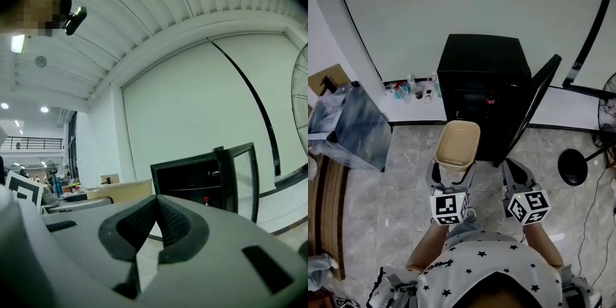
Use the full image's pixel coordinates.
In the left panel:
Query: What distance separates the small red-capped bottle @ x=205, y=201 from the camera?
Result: 0.5 metres
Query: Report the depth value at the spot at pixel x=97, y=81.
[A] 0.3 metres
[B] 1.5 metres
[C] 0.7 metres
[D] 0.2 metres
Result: [B] 1.5 metres
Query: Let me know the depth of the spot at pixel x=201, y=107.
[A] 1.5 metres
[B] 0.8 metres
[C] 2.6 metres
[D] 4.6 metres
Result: [B] 0.8 metres
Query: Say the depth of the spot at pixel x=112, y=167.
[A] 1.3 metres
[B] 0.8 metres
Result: [A] 1.3 metres
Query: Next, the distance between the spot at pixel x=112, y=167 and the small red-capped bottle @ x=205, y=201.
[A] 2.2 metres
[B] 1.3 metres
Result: [B] 1.3 metres
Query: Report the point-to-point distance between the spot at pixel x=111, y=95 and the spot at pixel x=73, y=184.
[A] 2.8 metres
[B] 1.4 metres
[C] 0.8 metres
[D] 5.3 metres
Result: [A] 2.8 metres
